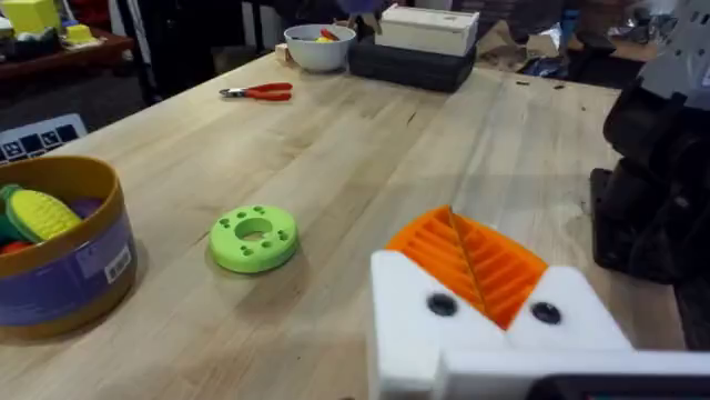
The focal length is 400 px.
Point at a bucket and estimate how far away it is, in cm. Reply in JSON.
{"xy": [56, 267], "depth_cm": 28.9}
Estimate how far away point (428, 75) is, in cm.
77.9
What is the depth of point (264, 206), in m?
0.443
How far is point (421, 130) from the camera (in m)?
0.653
